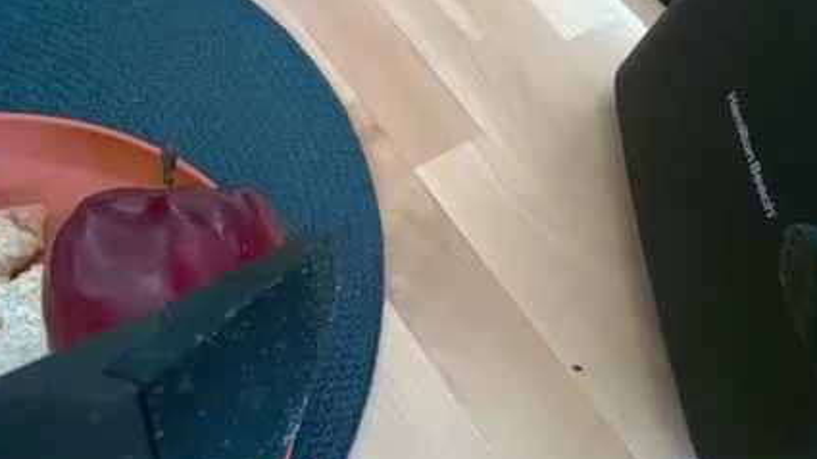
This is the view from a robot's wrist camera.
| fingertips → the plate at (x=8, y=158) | 22 cm. |
